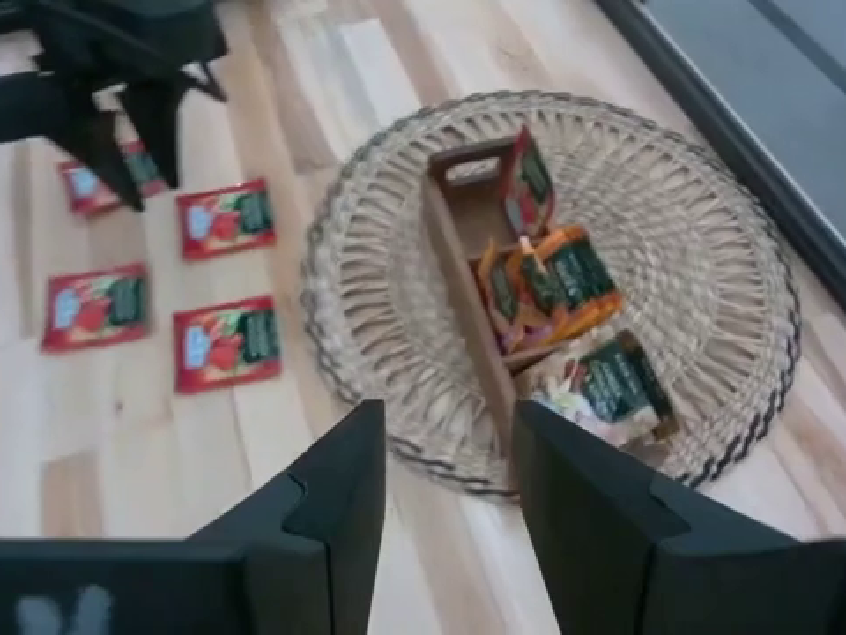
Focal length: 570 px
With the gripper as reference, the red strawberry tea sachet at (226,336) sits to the left.
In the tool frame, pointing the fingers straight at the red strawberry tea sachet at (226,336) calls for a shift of 13.3 cm left and 10.0 cm down.
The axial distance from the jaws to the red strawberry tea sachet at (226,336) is 28.8 cm.
